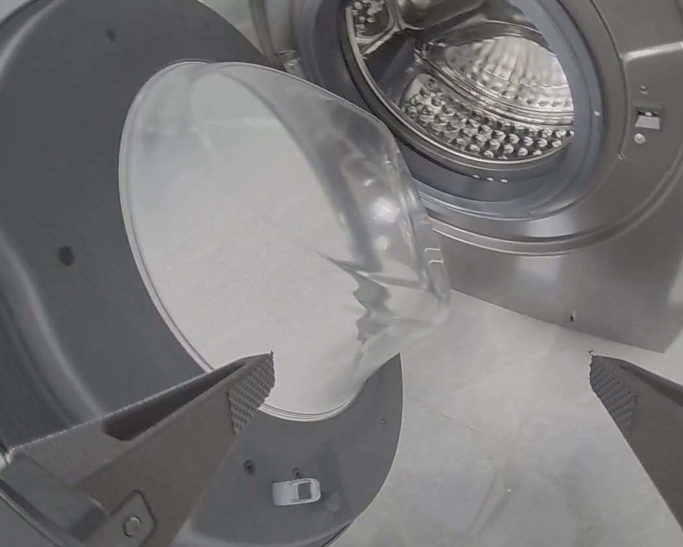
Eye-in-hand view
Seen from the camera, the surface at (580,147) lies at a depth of 205mm.
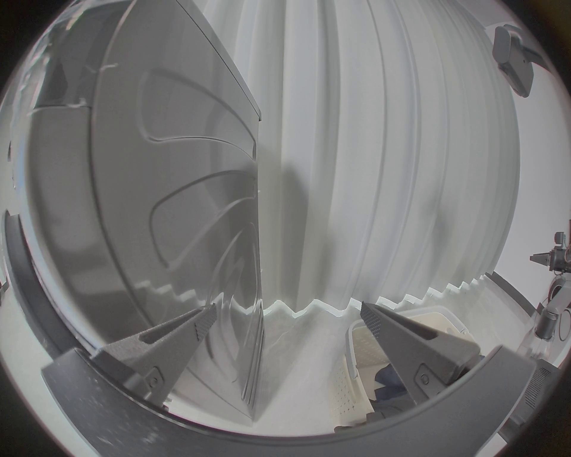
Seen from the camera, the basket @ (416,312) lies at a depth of 333mm.
